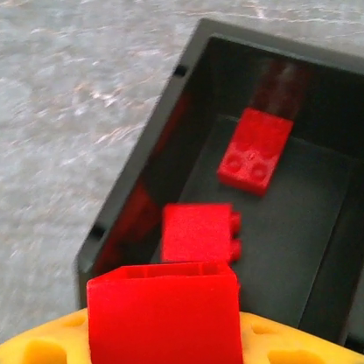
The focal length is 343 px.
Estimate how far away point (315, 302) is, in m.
0.192
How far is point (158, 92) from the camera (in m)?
0.263
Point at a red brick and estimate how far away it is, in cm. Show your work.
Pixel: (165, 344)
Opposite edges: (88, 342), (239, 336)
Size in pixels = √((239 − 88)² + (342 − 336)²) = 151 px
Real size ≈ 2.8 cm
Distance from the camera = focal length × real size / size in pixels = 343 × 2.8 / 151 = 6.4 cm
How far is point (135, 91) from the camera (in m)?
0.267
